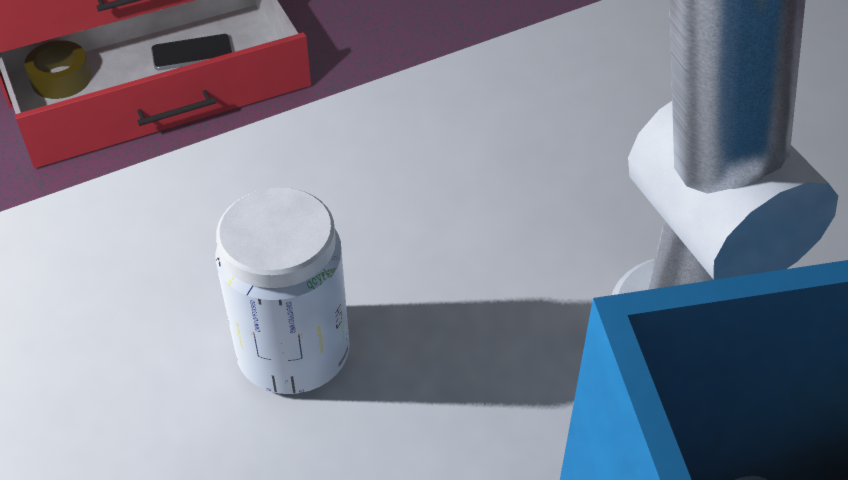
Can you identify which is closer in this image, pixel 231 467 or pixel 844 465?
pixel 844 465

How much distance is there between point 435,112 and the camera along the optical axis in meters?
0.863

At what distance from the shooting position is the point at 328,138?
84.3 centimetres

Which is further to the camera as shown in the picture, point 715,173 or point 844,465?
point 844,465

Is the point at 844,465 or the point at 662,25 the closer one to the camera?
the point at 844,465

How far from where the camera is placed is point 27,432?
2.202ft

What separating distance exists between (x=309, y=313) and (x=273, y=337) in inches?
1.09

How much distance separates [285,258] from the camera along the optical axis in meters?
0.607

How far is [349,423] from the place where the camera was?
67.6 centimetres

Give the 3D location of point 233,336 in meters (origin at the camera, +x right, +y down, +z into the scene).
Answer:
(-0.115, 0.058, 0.669)

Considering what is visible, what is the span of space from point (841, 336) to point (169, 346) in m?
0.414

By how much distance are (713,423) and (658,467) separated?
13.8cm

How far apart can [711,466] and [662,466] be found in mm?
174

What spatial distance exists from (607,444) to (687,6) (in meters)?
0.191

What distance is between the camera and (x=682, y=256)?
619 mm

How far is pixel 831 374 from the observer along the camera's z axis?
518 millimetres

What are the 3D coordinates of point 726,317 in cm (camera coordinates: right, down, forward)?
(12.7, 3.3, 46.6)

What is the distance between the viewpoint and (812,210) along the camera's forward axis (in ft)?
1.886

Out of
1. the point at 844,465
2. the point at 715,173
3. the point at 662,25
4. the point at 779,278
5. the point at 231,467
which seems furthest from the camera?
the point at 662,25

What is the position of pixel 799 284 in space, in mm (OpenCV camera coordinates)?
(157, 19, 462)

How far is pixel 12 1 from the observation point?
1.850m

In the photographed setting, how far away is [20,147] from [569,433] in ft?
5.330

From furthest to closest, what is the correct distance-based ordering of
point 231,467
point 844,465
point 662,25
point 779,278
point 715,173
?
point 662,25 > point 231,467 > point 844,465 > point 715,173 > point 779,278
